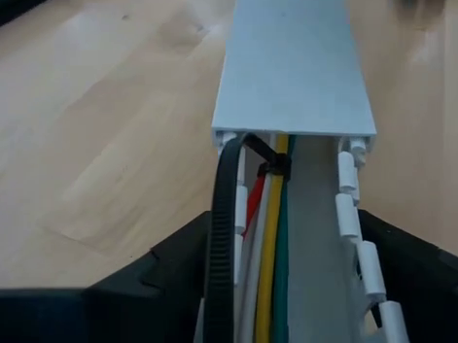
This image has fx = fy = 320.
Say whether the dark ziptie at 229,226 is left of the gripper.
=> yes
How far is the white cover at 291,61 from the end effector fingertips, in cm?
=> around 6.0 centimeters
